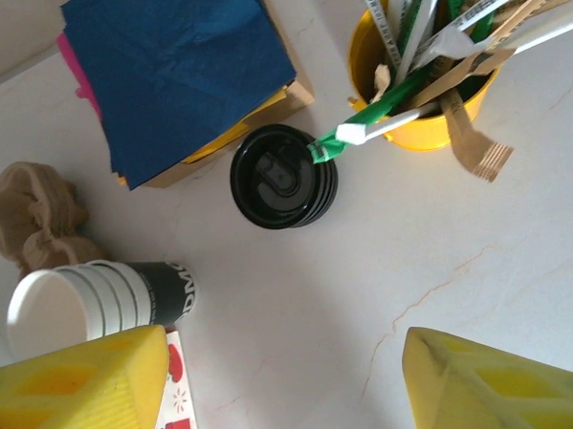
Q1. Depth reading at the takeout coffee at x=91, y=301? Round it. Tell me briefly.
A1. Roughly 27 centimeters from the viewpoint.

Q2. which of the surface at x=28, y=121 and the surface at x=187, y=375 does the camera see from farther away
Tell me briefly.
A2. The surface at x=28, y=121 sits farther back.

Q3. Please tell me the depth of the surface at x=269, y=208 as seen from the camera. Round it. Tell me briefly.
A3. The depth is 34 centimeters.

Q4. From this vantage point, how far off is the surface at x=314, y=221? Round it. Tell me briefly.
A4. The depth is 35 centimeters.

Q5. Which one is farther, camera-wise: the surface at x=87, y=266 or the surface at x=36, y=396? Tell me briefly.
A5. The surface at x=87, y=266 is farther.

